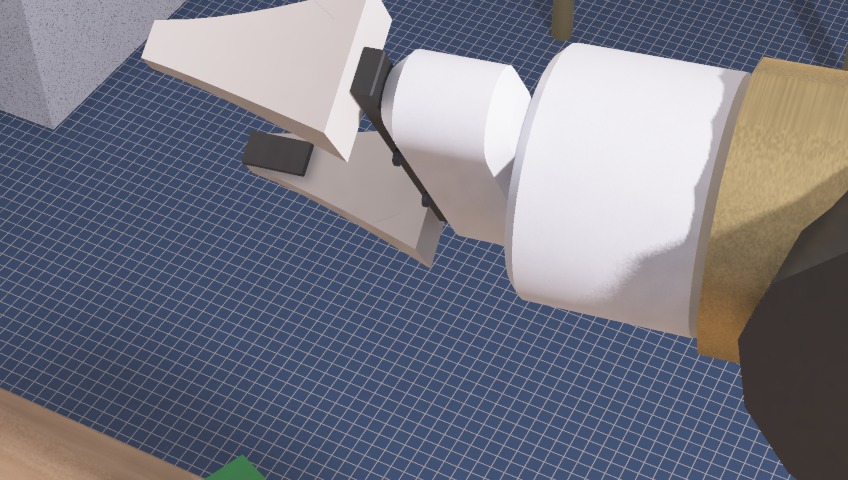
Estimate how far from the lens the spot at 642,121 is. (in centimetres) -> Approximately 37 centimetres
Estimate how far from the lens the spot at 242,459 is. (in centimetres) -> Approximately 69 centimetres
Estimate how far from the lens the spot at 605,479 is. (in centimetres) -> Approximately 155 centimetres
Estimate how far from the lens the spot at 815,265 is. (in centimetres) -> Approximately 33 centimetres
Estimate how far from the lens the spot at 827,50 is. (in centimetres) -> Approximately 202 centimetres
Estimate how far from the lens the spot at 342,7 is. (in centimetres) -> Approximately 38 centimetres
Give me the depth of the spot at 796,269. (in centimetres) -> Approximately 34 centimetres
